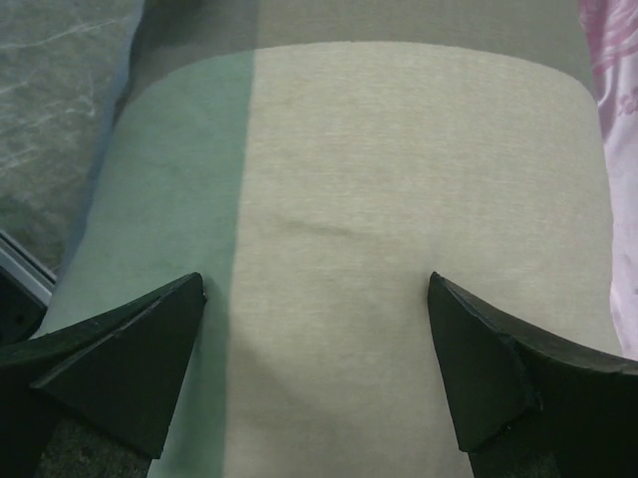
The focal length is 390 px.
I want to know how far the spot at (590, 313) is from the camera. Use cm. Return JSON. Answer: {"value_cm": 16.5}
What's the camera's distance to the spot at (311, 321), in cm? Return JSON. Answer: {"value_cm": 13.7}
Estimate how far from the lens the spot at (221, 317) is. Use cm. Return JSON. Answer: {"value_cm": 13.9}
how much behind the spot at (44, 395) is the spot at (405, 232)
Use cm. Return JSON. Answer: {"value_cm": 8.1}
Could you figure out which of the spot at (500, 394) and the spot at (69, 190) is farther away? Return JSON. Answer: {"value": "spot at (69, 190)"}
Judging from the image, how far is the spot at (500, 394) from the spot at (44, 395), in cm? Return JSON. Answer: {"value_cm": 8.7}
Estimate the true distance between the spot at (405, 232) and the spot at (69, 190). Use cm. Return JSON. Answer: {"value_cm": 30.6}
